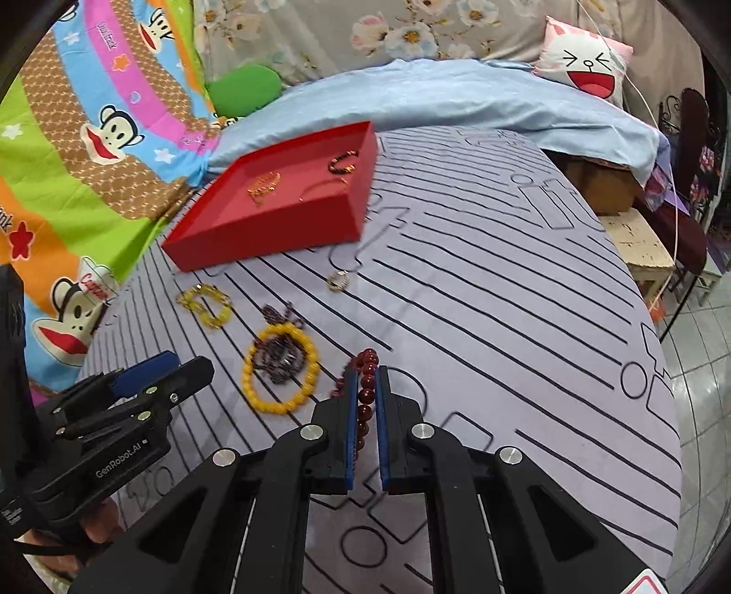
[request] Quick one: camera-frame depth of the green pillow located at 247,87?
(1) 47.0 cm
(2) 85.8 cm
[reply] 2
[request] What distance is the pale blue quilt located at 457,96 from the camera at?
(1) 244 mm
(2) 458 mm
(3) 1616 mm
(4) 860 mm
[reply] 2
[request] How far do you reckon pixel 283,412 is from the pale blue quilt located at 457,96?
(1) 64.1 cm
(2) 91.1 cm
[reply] 1
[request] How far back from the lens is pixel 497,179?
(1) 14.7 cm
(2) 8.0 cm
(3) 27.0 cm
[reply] 3
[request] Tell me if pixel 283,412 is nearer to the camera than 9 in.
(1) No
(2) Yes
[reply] 2
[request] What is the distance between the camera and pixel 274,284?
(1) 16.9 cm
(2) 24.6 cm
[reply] 2
